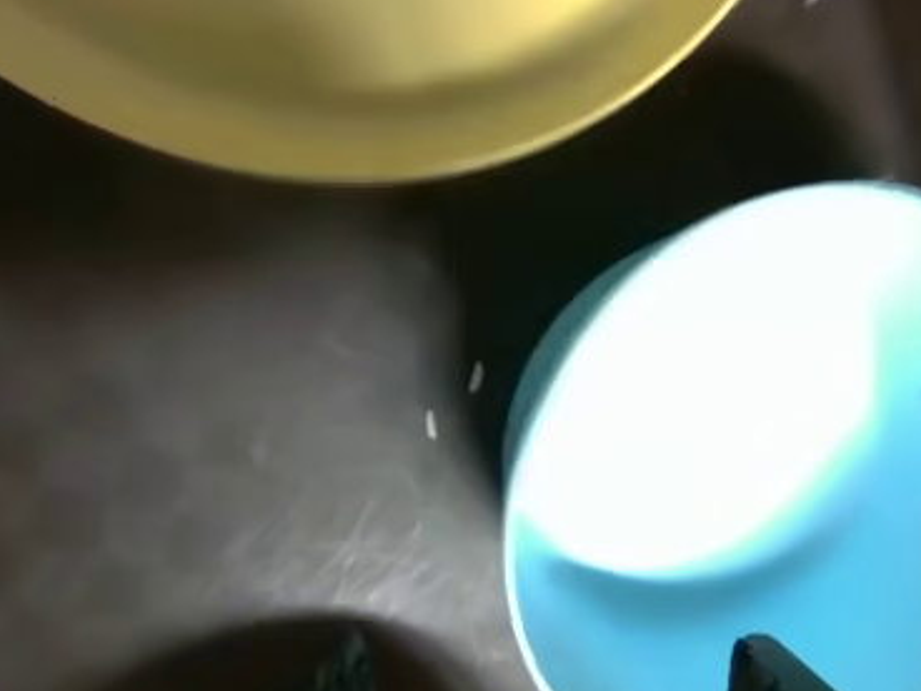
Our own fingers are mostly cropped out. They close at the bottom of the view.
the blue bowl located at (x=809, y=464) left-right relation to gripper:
Right
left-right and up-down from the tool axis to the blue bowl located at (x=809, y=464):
Right by 0.068 m; down by 0.034 m
